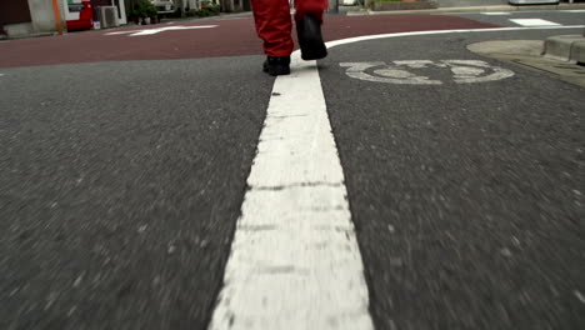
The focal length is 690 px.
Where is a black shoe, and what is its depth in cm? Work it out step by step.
Pixel: (310, 38)
Endpoints: (305, 15), (315, 59)
Size in the image = √((315 - 305)² + (59 - 15)²) = 45 px
Actual size ≈ 17.2 cm
Depth = focal length · actual size / size in the image = 690 · 17.2 / 45 = 263.7 cm
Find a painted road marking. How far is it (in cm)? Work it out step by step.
Pixel: (413, 79)
Endpoints: (345, 71), (513, 73)
Size in the image = √((513 - 345)² + (73 - 71)²) = 168 px
Actual size ≈ 62.5 cm
Depth = focal length · actual size / size in the image = 690 · 62.5 / 168 = 256.7 cm
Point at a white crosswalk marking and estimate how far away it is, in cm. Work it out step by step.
Pixel: (534, 23)
Endpoints: (510, 20), (559, 24)
Size in the image = √((559 - 510)² + (24 - 20)²) = 49 px
Actual size ≈ 33.5 cm
Depth = focal length · actual size / size in the image = 690 · 33.5 / 49 = 471.7 cm
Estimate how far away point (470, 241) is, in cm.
162.1
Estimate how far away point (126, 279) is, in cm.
158.5
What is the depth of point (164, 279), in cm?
158.2
